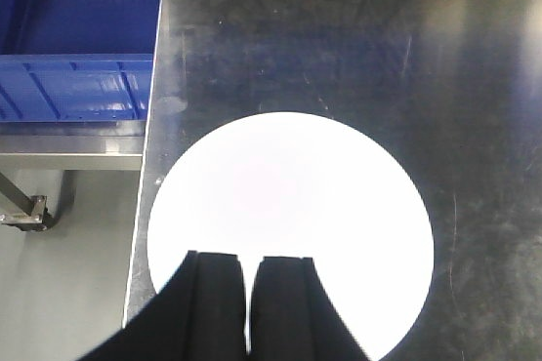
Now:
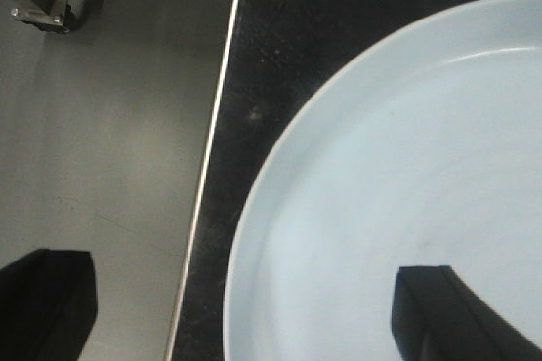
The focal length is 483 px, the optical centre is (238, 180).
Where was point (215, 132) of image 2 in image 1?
[138, 191]
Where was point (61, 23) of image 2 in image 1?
[40, 221]
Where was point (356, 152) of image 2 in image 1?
[202, 189]
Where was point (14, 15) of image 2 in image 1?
[1, 220]
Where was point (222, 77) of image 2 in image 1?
[139, 169]
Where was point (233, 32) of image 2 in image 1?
[143, 150]
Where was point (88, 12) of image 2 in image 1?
[62, 210]
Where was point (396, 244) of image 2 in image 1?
[224, 224]
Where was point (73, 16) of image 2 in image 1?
[50, 215]
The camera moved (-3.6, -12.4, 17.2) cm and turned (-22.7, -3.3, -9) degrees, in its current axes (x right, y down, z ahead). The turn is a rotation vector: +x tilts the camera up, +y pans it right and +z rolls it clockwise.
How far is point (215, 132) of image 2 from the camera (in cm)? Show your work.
Match in image 1: (138, 191)
Lens distortion: small
Without the rotation = (138, 191) rotated by (22.7, 3.3, 9) degrees = (176, -23)
Shift in y = -23 - 132 = -155 px
Pixels from centre = -23 - 180 = -203 px
Depth = (focal length · move down - pixels from centre · move ahead) / shift = (483 · (-12.4) - (-203) · 17.2) / (-155) = (-5989.2 - (-3491.6)) / (-155) = -2497.6 / (-155) = 16.1 cm
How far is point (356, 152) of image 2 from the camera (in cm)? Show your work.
Match in image 1: (202, 189)
Lens distortion: small
Without the rotation = (202, 189) rotated by (22.7, 3.3, 9) degrees = (243, -15)
Shift in y = -15 - 152 = -167 px
Pixels from centre = -15 - 180 = -195 px
Depth = (focal length · move down - pixels from centre · move ahead) / shift = (483 · (-12.4) - (-195) · 17.2) / (-167) = (-5989.2 - (-3354)) / (-167) = -2635.2 / (-167) = 15.8 cm
